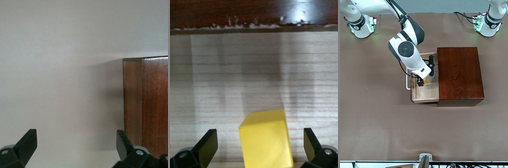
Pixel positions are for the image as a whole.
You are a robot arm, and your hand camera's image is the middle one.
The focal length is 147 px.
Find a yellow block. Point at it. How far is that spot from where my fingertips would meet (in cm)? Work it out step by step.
Where the fingertips would meet: pixel (260, 131), depth ≈ 16.4 cm
Yellow block: pixel (266, 139), depth ≈ 14.3 cm
Ahead = object depth - fingertip depth = 14.3 - 16.4 = -2.1 cm
Right of the fingertips ≈ 0.7 cm
Down from the fingertips ≈ 0.1 cm
Distance = √(ahead² + right² + down²) = √((-2.1)² + 0.7² + 0.1²) = 2.2 cm
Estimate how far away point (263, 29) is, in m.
0.109
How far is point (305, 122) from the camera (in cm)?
19.1
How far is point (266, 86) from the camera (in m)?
0.193
